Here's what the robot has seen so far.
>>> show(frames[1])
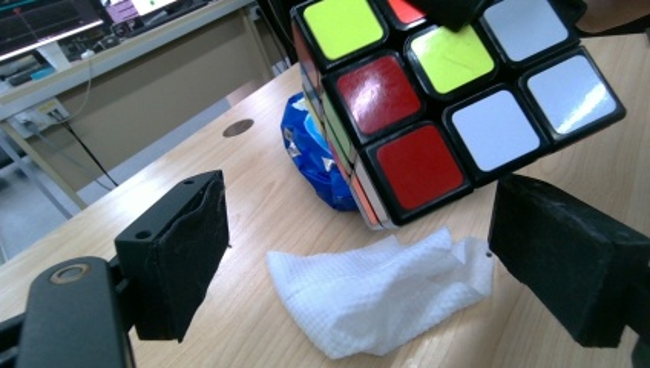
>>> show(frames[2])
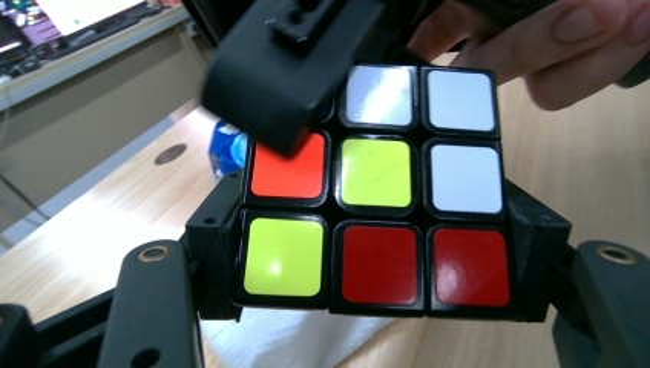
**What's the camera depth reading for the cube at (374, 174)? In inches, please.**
3.1 in or so.

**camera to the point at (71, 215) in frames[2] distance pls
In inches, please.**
It's about 16.4 in away.

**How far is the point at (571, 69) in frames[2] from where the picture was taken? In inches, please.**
Looks like 4.6 in.

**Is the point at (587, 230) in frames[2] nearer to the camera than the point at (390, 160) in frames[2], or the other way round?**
Closer: the point at (390, 160) in frames[2]

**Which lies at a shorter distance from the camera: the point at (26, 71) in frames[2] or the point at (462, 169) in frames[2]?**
Looks like the point at (462, 169) in frames[2].

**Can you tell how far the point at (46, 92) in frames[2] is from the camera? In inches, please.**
50.3 in from the camera.

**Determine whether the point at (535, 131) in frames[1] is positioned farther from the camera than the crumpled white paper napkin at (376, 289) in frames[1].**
no

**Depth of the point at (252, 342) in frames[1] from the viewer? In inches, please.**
I'd say 8.1 in.

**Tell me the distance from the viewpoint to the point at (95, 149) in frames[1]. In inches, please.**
That's 54.1 in.

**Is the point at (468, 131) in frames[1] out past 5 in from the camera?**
no

